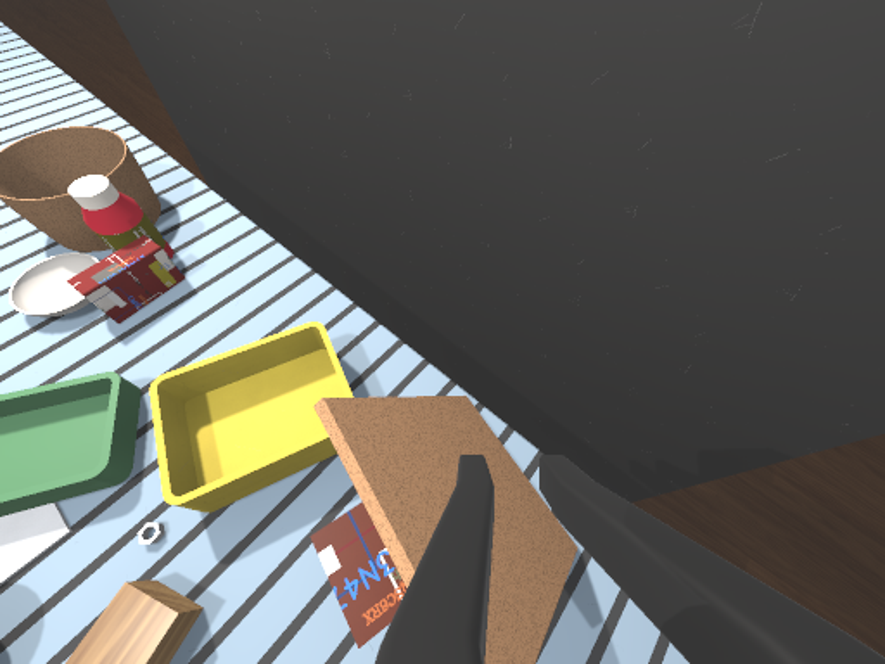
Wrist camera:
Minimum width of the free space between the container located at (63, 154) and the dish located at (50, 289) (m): 0.016
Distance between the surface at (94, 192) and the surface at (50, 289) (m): 0.124
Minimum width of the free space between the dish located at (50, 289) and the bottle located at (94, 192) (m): 0.015
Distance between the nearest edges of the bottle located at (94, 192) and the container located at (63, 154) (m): 0.008
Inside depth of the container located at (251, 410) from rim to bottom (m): 0.039
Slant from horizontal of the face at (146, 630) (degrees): 0
